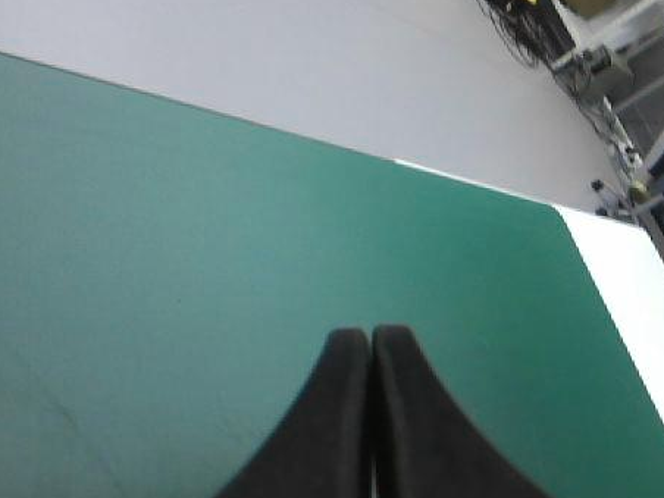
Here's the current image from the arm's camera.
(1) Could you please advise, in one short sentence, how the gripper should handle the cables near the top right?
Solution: Please keep the gripper clear of them so they don't snag.
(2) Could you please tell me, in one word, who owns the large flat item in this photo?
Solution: Unknown
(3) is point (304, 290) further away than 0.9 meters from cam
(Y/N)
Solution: N
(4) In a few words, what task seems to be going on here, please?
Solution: Unclear, perhaps approaching a flat green surface
